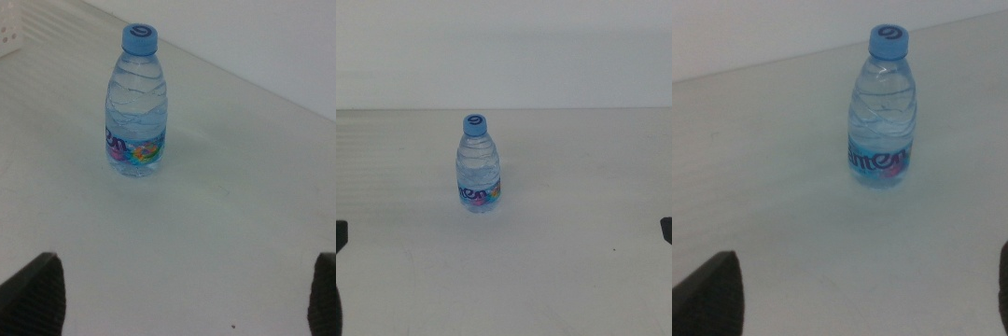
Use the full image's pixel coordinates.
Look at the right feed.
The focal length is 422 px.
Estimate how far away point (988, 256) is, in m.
0.39
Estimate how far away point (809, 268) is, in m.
0.38
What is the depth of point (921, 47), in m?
0.64
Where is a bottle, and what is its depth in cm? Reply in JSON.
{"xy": [881, 111], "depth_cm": 36.9}
